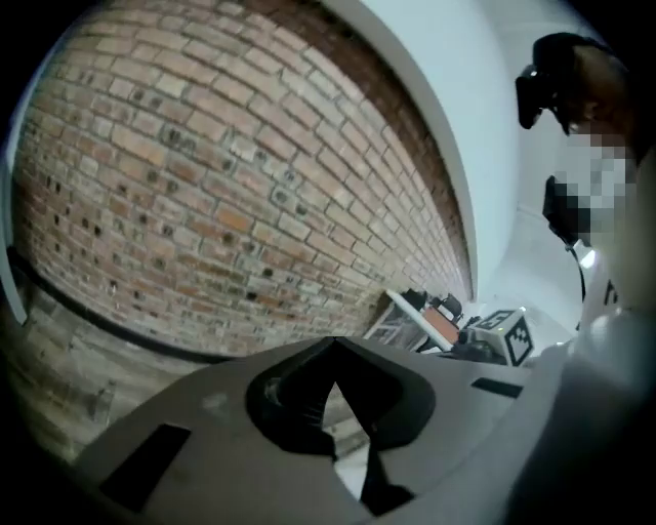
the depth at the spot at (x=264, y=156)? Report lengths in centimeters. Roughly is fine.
The spot at (x=264, y=156) sits about 36 cm away.
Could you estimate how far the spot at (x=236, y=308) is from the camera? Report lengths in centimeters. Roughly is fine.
54 cm, roughly.
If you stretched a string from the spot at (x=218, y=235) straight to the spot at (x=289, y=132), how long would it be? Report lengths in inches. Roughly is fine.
Looks like 14 in.
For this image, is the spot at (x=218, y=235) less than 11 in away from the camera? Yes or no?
no
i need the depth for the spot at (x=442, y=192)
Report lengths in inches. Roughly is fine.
The spot at (x=442, y=192) sits about 28 in away.
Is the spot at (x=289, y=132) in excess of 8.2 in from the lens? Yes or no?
yes
